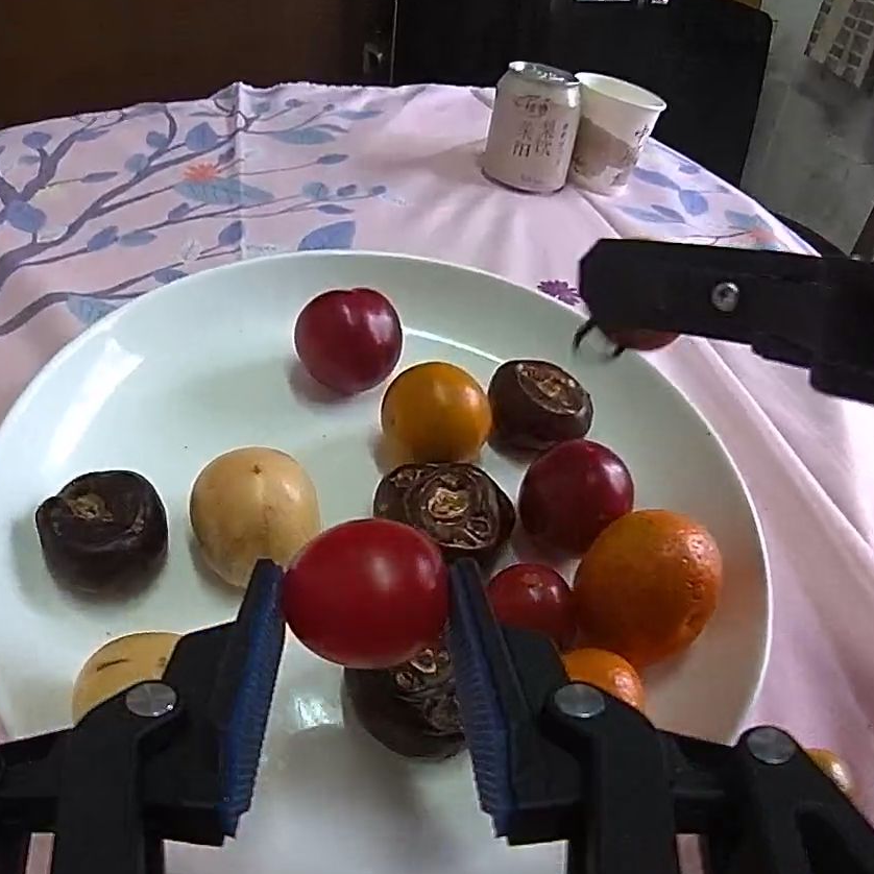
(1) Does the plate at (80, 403) appear somewhere other than right of the photo's centre?
1) no 2) yes
Solution: 2
(2) If the plate at (80, 403) were slid sideways to the nearer side edge of the photo, which edge would it reach, left or right?
1) left 2) right
Solution: 1
